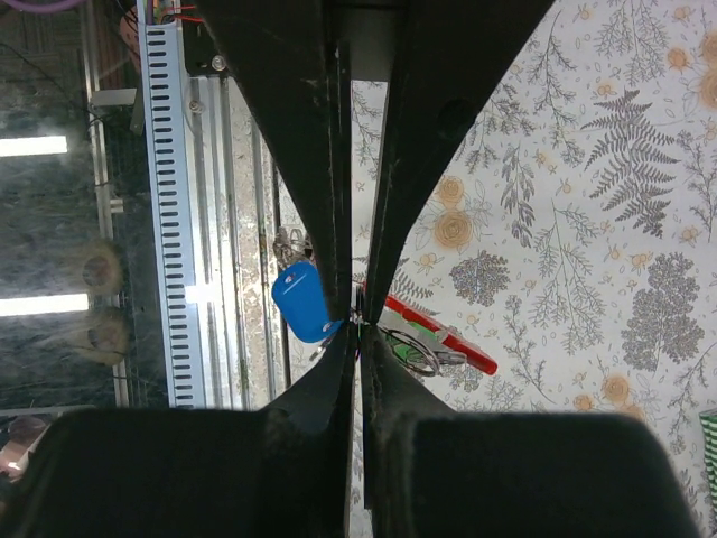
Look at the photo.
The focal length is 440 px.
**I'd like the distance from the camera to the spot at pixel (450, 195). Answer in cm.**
45.8 cm

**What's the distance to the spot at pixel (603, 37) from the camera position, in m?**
0.446 m

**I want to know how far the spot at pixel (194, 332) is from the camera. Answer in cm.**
47.0 cm

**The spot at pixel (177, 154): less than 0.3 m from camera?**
no

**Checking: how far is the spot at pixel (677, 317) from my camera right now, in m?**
0.469 m

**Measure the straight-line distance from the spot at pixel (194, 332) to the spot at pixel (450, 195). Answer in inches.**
12.2 in

